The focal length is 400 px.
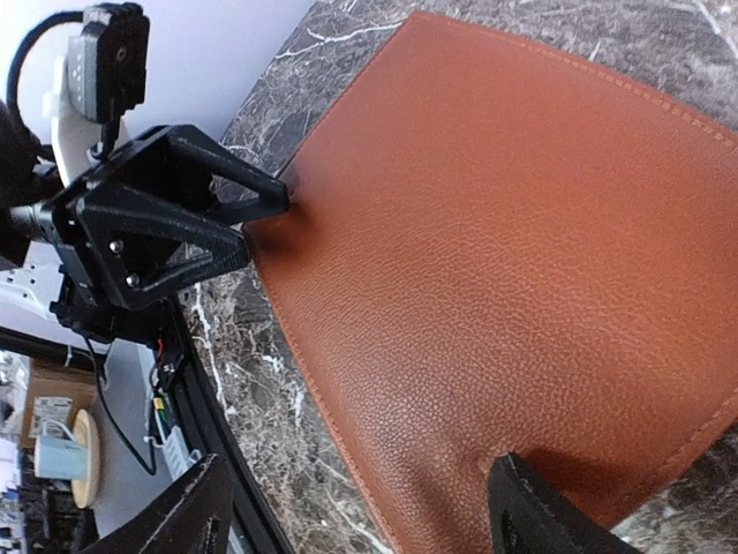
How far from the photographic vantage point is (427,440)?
0.374 ft

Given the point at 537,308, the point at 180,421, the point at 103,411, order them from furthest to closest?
the point at 103,411
the point at 180,421
the point at 537,308

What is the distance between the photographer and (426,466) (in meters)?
0.111

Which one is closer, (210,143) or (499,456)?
(499,456)

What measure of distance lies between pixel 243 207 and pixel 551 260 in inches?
6.33

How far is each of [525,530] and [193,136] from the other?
226 millimetres

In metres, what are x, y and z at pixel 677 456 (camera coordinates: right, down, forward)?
(0.077, 0.043, 0.067)

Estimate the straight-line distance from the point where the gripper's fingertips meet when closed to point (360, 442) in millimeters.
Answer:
38

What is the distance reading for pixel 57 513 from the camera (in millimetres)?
1648

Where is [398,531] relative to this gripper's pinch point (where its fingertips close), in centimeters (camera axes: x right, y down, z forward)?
(1.3, 3.0, 1.6)

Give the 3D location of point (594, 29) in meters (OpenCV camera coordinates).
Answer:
(0.162, -0.171, 0.201)

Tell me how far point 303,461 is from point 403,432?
0.171 m

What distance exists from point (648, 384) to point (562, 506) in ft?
0.127

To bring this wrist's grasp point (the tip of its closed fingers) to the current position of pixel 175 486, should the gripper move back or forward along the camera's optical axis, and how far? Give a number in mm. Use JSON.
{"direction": "back", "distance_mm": 21}

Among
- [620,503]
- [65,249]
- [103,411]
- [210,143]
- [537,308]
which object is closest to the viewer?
[620,503]

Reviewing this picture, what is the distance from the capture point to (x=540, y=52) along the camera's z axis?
126 millimetres

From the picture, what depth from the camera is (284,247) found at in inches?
7.90

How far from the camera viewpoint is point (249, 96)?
543 mm

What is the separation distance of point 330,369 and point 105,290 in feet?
0.423

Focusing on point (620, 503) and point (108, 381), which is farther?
point (108, 381)

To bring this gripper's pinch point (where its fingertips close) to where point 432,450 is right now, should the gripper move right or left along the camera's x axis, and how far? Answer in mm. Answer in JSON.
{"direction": "right", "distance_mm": 22}

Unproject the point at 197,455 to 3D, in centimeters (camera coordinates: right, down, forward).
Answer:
(-16.0, 17.6, 34.5)

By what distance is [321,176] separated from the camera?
0.197 m

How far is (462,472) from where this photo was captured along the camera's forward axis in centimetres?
10.3

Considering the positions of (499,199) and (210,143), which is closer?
(499,199)

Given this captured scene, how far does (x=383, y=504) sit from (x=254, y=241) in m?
0.158

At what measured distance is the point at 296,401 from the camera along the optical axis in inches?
11.10
